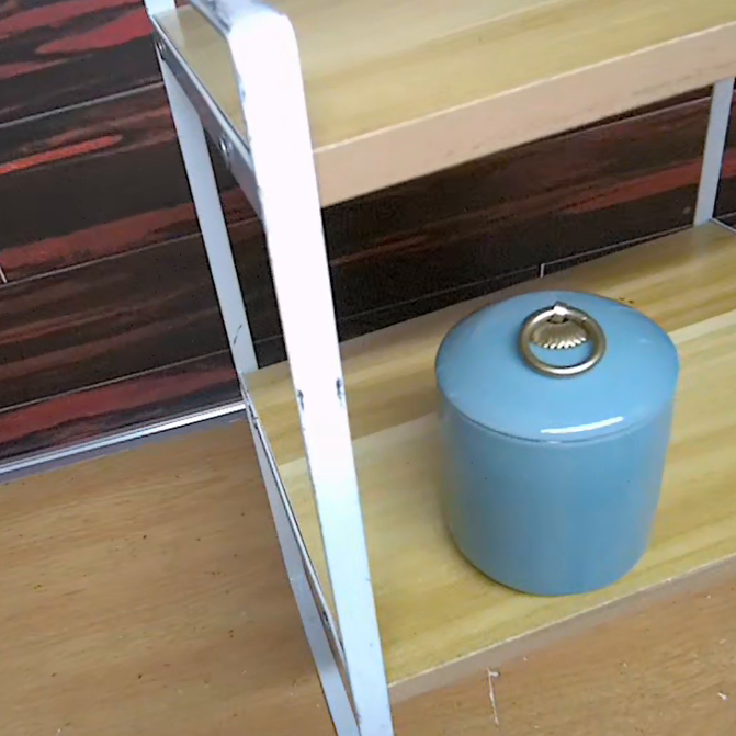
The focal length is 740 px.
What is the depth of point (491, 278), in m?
0.65
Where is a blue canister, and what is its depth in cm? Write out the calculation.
Location: (559, 371)
Edge pixels: (557, 292), (557, 595)
Size in the image = 595 − 292 = 303 px
Real size ≈ 9.6 cm
Distance = focal length × real size ÷ size in the image = 740 × 9.6 ÷ 303 = 23.4 cm
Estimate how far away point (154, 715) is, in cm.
44.5
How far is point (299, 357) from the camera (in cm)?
16.6
